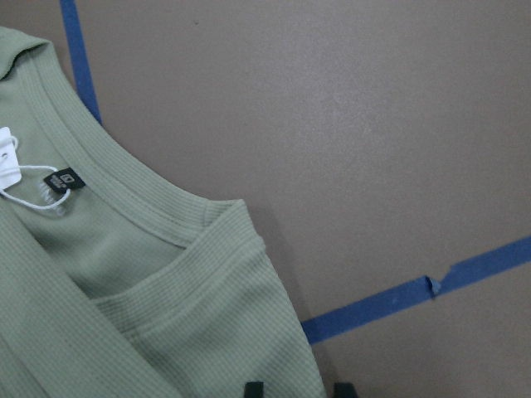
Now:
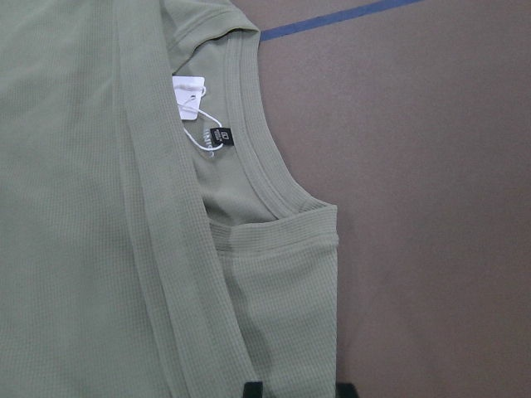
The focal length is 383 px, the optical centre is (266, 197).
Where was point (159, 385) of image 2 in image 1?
out of view
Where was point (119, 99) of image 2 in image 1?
out of view
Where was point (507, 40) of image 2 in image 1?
out of view
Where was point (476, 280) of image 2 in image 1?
out of view
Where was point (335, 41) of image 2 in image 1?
out of view
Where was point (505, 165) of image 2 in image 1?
out of view
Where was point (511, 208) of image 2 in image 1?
out of view
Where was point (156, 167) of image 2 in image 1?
out of view
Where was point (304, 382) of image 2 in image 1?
out of view
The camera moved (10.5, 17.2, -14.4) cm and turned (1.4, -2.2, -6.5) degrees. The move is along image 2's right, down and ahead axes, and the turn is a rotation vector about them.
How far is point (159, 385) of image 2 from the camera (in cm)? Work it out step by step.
Same point in image 1: out of view, so can't triangulate
Estimated depth ≈ 21.2 cm
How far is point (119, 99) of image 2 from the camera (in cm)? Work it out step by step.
Same point in image 1: out of view, so can't triangulate
Estimated depth ≈ 29.3 cm
